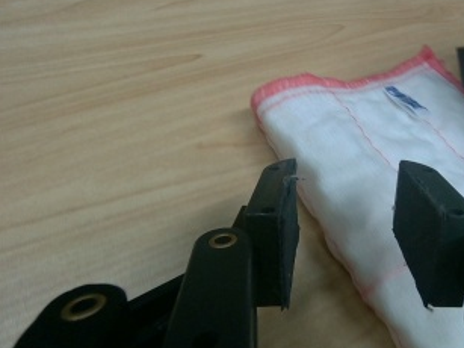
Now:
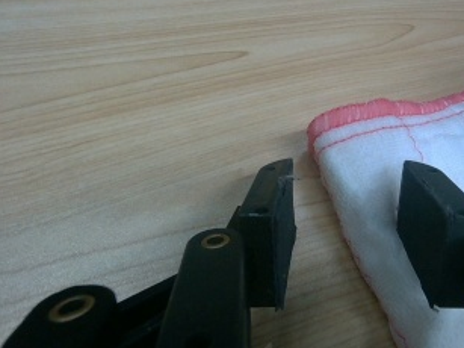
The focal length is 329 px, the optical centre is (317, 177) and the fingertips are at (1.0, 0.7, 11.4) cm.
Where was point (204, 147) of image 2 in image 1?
[170, 127]
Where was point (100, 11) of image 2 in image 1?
[74, 30]
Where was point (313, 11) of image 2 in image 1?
[256, 20]
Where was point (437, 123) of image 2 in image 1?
[360, 93]
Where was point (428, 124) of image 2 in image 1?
[353, 93]
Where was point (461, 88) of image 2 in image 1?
[382, 70]
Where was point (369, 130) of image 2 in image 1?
[298, 94]
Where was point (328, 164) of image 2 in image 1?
[269, 123]
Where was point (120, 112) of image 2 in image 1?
[98, 105]
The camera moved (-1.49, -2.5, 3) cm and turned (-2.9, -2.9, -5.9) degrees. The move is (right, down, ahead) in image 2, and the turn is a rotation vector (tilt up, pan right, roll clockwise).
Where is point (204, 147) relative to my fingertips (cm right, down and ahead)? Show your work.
Match in image 1: (170, 127)
Lens distortion: small
With the camera's turn undone = (170, 127) rotated by (2.9, 2.9, 5.9) degrees = (195, 97)
Parallax in y = 97 - 147 = -50 px
Pixels from centre = 97 - 177 = -80 px
Depth = (focal length · move down - pixels from centre · move ahead) / parallax = (329 · (-2.5) - (-80) · 3) / (-50) = (-822.5 - (-240)) / (-50) = -582.5 / (-50) = 11.7 cm
Right of the camera = (x - centre x) · depth / focal length = (204 - 317) · 11.7 / 329 = -4.0 cm
Down from the camera = (y - centre y) · depth / focal length = (147 - 177) · 11.7 / 329 = -1.1 cm
Offset = (right, down, depth) - fingertips = (-4.0, -1.1, 11.7) - (1.0, 0.7, 11.4) = (-5.0, -1.8, 0.3) cm
Between the fingers? maybe
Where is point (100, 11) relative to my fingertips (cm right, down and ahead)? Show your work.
Match in image 1: (74, 30)
Lens distortion: small
With the camera's turn undone = (74, 30) rotated by (2.9, 2.9, 5.9) degrees = (110, -8)
Parallax in y = -8 - 11 = -19 px
Pixels from centre = -8 - 177 = -185 px
Depth = (focal length · move down - pixels from centre · move ahead) / parallax = (329 · (-2.5) - (-185) · 3) / (-19) = (-822.5 - (-555)) / (-19) = -267.5 / (-19) = 14.1 cm
Right of the camera = (x - centre x) · depth / focal length = (100 - 317) · 14.1 / 329 = -9.3 cm
Down from the camera = (y - centre y) · depth / focal length = (11 - 177) · 14.1 / 329 = -7.1 cm
Offset = (right, down, depth) - fingertips = (-9.3, -7.1, 14.1) - (1.0, 0.7, 11.4) = (-10.3, -7.8, 2.7) cm
Between the fingers? no
